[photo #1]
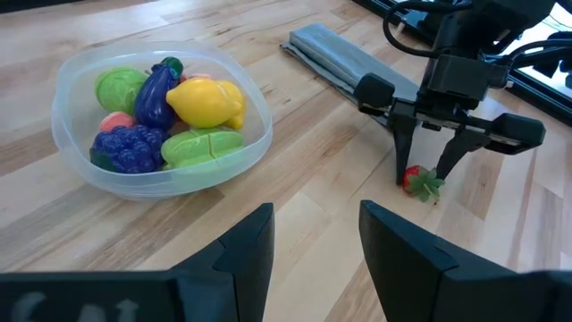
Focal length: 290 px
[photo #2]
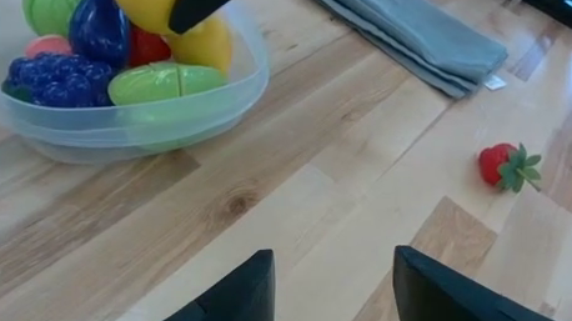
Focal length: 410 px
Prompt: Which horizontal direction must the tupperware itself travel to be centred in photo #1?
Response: Right

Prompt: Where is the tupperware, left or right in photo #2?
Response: Left

